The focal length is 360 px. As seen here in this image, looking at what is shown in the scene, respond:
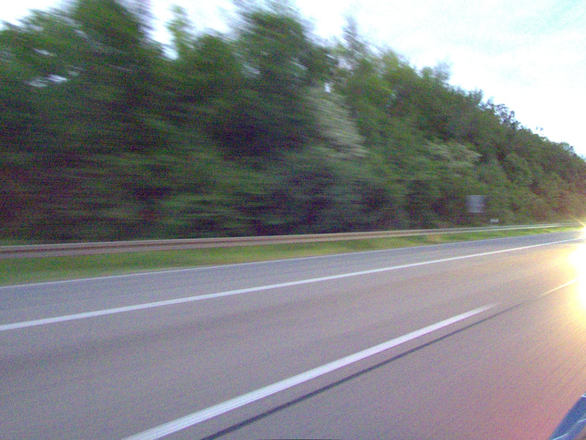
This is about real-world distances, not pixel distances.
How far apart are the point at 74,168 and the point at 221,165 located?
9219mm

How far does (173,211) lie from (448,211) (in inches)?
1310

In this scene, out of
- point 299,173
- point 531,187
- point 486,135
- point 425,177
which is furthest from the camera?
point 531,187

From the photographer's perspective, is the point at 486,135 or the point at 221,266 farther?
the point at 486,135

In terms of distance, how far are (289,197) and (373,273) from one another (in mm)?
16670

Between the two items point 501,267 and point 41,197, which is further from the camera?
point 41,197

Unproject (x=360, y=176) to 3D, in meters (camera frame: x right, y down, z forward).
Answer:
(5.01, -3.13, 26.86)

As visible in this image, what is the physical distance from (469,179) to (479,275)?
35.4 meters

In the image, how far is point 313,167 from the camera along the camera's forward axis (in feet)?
86.2

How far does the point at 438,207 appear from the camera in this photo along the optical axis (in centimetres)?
4372

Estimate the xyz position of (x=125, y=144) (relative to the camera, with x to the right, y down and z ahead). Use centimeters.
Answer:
(-1176, -512, 2576)

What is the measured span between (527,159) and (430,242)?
5927cm

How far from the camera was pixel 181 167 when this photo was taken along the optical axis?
23369 millimetres

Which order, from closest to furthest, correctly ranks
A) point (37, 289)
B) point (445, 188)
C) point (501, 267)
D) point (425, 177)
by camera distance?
point (37, 289)
point (501, 267)
point (425, 177)
point (445, 188)

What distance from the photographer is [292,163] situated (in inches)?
1051

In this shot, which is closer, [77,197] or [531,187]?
[77,197]

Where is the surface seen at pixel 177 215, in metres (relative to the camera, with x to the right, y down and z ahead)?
(-7.01, -0.28, 22.31)

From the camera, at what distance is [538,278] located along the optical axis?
28.4ft

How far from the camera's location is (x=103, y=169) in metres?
24.8

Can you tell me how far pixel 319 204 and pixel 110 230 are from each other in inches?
551

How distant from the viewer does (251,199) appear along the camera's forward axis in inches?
978

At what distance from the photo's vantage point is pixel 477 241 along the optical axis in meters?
21.4

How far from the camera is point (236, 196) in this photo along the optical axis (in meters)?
24.2
